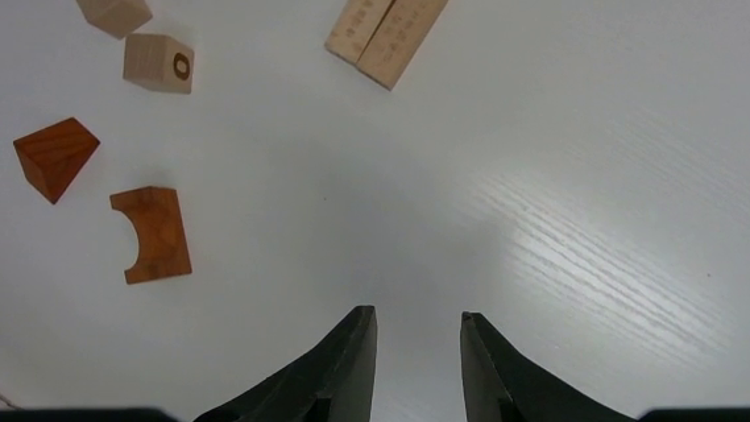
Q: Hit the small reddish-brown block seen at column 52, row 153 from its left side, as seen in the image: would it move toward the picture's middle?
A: yes
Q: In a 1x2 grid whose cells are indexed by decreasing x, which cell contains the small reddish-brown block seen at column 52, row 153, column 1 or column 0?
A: column 1
